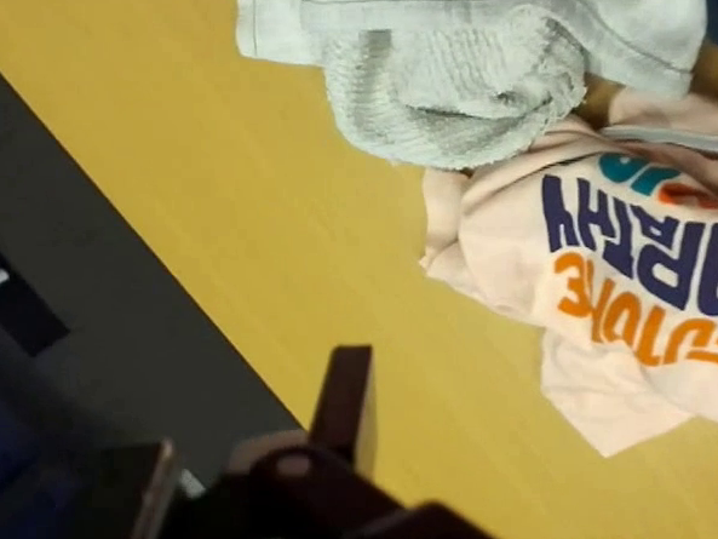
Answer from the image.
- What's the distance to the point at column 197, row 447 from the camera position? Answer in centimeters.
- 229.5 cm
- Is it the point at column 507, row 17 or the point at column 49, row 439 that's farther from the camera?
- The point at column 49, row 439
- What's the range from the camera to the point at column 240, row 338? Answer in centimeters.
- 72.7 cm
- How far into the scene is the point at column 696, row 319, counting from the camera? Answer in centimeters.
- 41.2 cm
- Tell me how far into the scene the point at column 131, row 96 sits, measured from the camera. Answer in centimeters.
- 64.0 cm
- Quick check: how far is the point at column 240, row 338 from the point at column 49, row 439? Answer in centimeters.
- 208.7 cm
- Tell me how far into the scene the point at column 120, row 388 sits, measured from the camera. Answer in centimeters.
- 228.8 cm
